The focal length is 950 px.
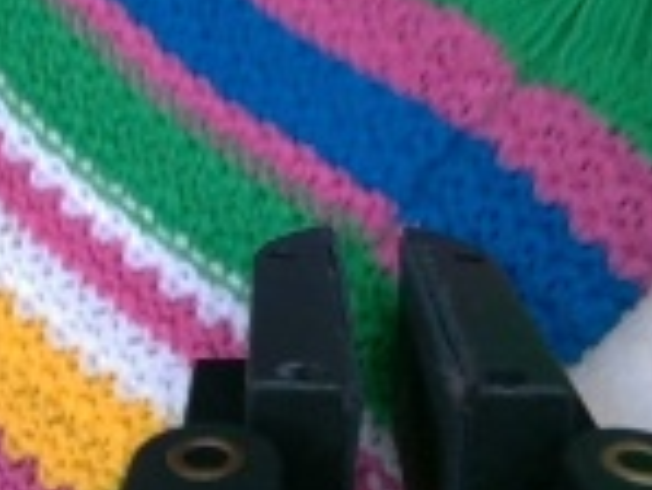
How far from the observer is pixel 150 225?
10.6cm

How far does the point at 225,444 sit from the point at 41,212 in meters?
0.049

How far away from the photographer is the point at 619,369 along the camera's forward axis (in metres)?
0.116

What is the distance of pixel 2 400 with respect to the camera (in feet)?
0.324

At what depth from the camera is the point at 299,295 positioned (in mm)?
87

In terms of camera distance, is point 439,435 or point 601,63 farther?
point 601,63

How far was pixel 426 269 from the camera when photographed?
0.093 meters

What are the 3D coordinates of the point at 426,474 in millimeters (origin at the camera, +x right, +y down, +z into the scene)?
(8, 19, 81)

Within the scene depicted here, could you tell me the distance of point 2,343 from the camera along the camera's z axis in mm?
102

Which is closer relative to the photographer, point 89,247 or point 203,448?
point 203,448

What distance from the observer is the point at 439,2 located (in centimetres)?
11.6

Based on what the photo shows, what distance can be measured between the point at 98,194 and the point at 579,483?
0.063m

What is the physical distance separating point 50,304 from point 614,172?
0.063 metres

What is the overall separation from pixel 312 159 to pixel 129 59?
2.7 centimetres

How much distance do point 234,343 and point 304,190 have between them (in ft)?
0.065

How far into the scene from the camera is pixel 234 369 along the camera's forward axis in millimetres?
91

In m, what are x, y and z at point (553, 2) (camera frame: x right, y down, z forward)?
(0.027, -0.029, 0.113)

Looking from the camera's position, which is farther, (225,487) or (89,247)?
(89,247)

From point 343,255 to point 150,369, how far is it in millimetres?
23

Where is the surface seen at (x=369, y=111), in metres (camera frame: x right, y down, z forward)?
(0.005, -0.015, 0.110)

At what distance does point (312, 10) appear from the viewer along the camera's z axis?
11.7 cm
